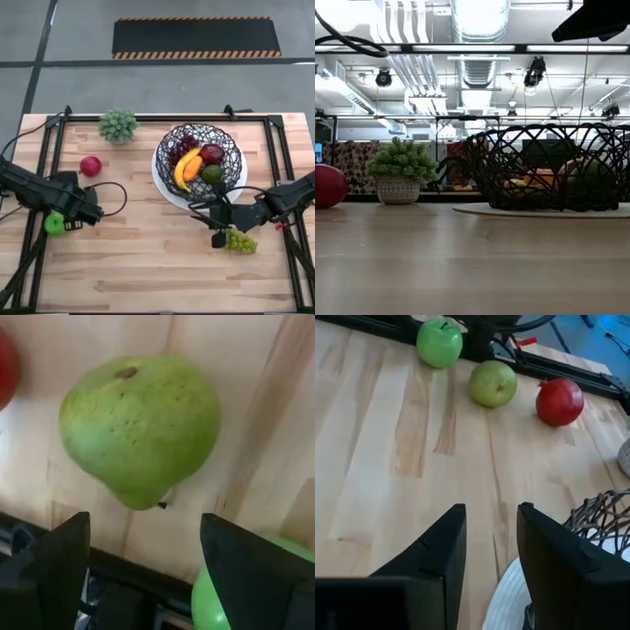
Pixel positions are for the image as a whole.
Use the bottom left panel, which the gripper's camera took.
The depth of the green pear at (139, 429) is 11 cm.
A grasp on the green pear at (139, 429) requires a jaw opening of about 7 cm.
